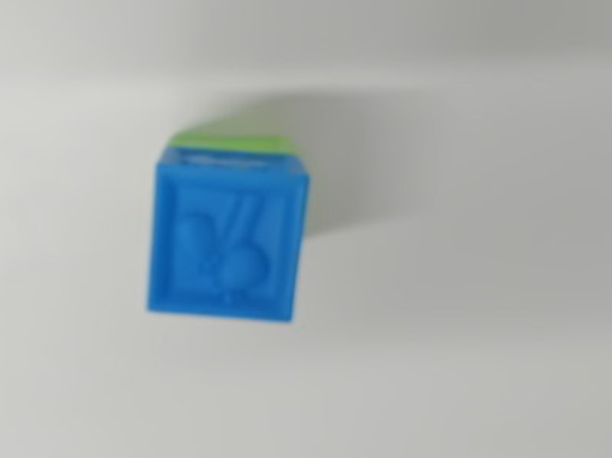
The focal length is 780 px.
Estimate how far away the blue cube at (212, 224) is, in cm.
27.6
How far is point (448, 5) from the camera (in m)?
0.353
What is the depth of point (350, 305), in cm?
39.3
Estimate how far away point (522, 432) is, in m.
0.412
